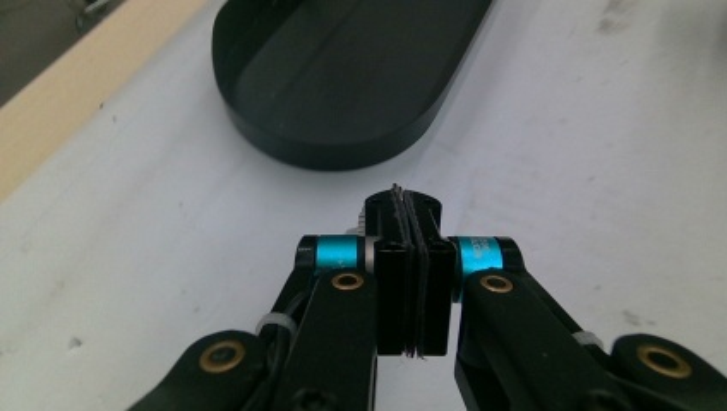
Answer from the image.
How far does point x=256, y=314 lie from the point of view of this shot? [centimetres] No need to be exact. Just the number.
19
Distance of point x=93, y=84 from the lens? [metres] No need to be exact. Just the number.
0.26
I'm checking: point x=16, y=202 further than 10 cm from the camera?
yes
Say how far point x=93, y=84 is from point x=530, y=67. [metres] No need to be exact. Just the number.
0.31
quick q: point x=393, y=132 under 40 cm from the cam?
yes
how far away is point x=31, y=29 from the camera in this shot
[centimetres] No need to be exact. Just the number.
117
